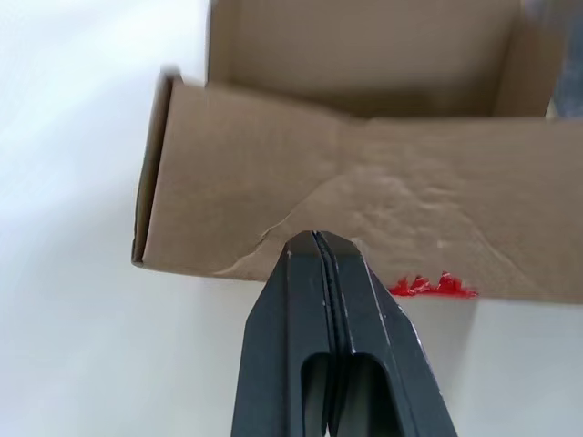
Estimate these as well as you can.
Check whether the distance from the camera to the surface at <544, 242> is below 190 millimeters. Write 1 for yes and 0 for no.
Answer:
1
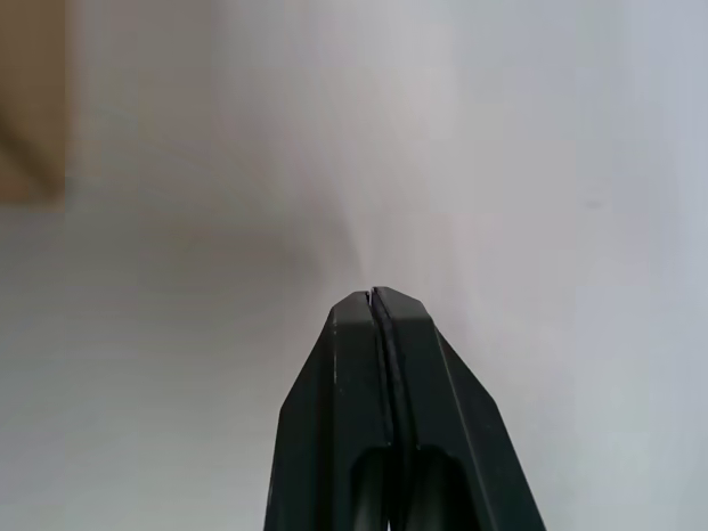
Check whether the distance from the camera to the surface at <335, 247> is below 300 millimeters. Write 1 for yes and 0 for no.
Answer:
1
